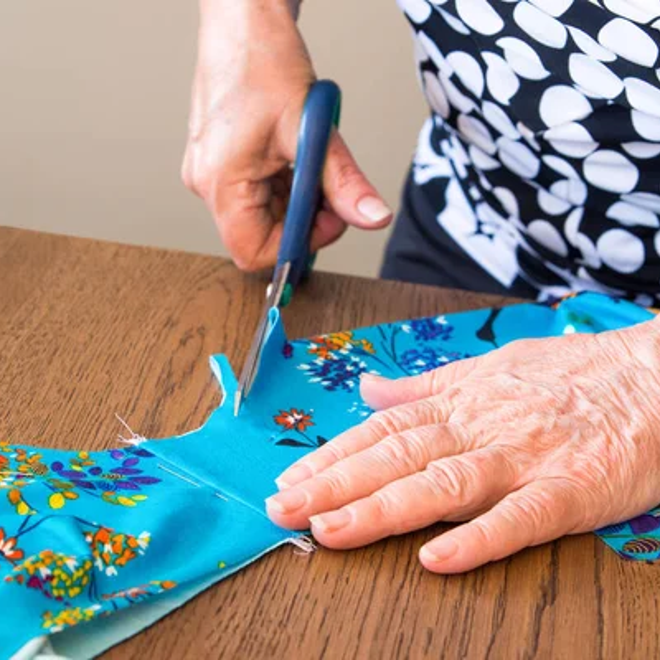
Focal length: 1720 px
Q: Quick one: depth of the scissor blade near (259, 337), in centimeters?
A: Close to 80 centimeters.
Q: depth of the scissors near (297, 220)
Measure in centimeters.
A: Its depth is about 86 centimeters.
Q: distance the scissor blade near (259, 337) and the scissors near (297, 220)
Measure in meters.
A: Close to 0.09 meters.
